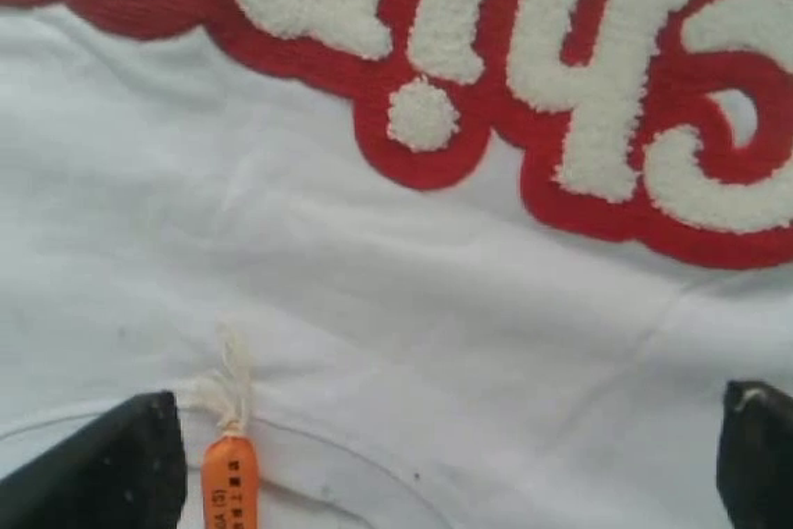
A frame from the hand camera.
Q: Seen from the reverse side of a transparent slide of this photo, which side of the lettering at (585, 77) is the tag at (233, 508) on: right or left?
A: right
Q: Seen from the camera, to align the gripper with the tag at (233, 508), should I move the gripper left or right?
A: left
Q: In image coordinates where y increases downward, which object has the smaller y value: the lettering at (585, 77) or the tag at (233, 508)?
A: the lettering
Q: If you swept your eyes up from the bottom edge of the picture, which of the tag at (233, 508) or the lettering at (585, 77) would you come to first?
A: the tag
